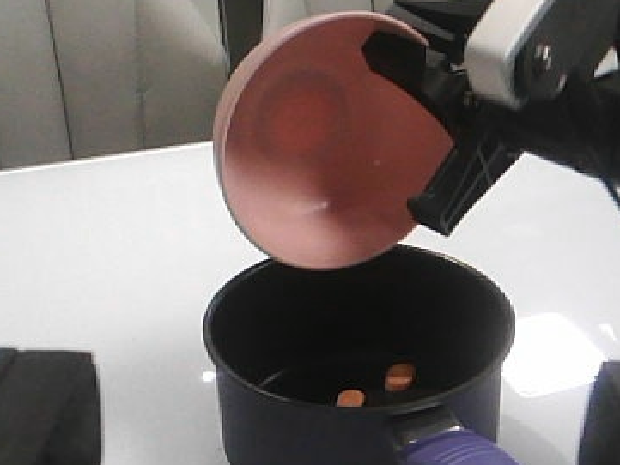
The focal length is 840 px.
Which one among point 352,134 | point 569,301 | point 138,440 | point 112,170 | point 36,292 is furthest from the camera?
point 112,170

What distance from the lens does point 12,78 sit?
130.2 centimetres

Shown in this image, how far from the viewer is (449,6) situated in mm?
403

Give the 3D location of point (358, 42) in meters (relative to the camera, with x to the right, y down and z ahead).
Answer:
(0.024, -0.095, 0.418)

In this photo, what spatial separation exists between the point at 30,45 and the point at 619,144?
1.146m

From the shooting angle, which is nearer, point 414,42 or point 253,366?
point 414,42

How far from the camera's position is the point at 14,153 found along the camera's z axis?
4.349 ft

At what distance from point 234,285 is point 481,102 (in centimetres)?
19.9

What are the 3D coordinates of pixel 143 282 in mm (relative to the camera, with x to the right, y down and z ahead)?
(-134, 40, 683)

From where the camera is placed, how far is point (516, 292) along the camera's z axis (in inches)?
25.33

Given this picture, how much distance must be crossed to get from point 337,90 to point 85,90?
38.90 inches

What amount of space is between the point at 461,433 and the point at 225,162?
168 millimetres

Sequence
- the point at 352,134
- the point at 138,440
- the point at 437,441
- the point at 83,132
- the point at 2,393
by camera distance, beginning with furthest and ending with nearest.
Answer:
the point at 83,132
the point at 138,440
the point at 352,134
the point at 437,441
the point at 2,393

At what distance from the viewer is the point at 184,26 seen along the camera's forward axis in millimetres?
1302

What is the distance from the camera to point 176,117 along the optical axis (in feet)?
4.389

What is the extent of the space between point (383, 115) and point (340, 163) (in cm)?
3.5

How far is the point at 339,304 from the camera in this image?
1.784 ft

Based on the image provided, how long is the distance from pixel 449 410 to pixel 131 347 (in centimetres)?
27.5

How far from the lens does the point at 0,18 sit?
1.283 meters

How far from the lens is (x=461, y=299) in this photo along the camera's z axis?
19.65 inches

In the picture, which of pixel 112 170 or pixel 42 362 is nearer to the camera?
pixel 42 362

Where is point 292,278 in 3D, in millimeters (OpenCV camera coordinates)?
(-11, 29, 530)

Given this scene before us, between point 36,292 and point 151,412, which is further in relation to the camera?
point 36,292
